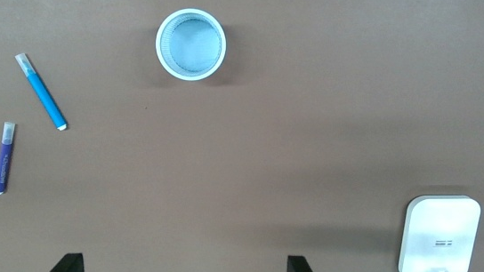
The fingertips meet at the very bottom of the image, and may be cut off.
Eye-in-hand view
**Tell me whether the jaws would still fall short of the blue cup at 190,37 once pushed 20 cm along their axis. True or false?**
True.

